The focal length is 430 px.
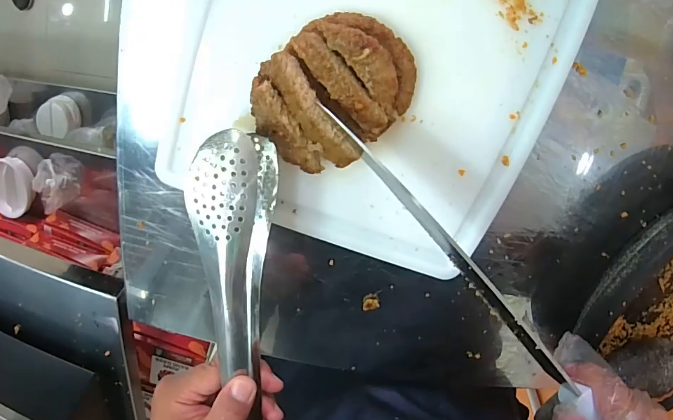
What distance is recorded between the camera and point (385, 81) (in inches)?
9.36

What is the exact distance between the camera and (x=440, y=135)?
276mm

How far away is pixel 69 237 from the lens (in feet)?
2.304

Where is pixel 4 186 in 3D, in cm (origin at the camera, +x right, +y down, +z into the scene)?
(-67.4, -4.1, 68.5)

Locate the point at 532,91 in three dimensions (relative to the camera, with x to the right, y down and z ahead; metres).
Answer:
(0.134, -0.077, 0.261)

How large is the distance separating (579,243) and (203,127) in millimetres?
321

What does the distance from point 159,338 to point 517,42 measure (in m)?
0.560

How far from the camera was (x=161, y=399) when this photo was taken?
0.899 feet

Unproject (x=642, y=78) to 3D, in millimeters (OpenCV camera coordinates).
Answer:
(240, -96, 258)

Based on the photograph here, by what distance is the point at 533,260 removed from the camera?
34.0 cm

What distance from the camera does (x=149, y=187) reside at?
31.8 centimetres

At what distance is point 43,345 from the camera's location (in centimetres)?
43.2

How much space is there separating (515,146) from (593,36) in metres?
0.101

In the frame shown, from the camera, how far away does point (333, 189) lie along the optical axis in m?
0.300

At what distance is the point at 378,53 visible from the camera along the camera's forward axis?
0.751ft
